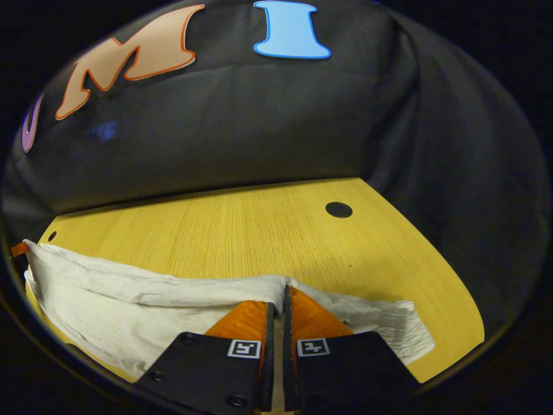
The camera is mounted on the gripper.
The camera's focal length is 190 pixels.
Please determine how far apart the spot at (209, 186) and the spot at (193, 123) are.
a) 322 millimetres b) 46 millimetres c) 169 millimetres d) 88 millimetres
c
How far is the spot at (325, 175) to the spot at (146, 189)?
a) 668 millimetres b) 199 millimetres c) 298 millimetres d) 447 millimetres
d
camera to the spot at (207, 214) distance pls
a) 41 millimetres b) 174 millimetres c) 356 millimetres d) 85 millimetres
c
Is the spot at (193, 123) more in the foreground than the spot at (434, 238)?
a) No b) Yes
b
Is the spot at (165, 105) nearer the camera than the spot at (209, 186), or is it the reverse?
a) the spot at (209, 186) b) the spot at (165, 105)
b
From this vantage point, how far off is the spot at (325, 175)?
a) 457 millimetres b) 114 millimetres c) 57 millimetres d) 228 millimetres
a
